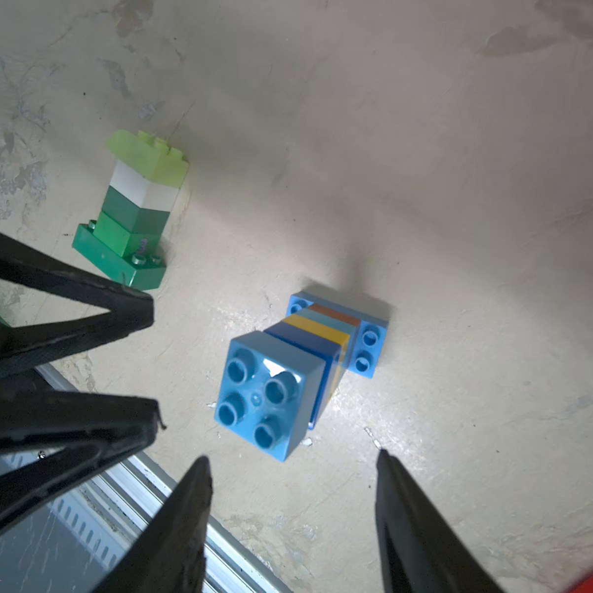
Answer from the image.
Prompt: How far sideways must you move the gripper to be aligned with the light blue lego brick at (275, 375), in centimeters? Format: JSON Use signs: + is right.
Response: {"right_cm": -0.7}

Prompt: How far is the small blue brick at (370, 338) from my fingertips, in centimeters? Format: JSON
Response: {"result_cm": 12.0}

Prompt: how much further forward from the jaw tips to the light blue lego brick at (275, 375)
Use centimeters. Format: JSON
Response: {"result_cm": 2.6}

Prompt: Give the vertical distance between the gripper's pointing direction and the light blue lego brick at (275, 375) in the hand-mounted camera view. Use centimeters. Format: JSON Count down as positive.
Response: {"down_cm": -1.5}

